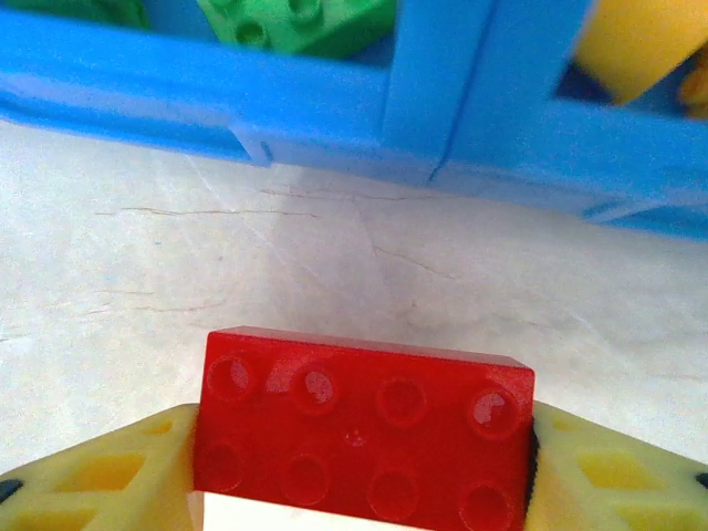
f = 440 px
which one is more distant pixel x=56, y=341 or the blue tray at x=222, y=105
pixel x=56, y=341
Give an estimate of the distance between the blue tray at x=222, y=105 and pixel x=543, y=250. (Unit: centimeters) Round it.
10cm
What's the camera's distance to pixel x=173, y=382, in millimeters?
138mm
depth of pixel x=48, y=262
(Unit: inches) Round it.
6in
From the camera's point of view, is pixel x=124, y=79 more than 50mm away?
yep
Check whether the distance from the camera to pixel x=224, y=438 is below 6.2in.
yep
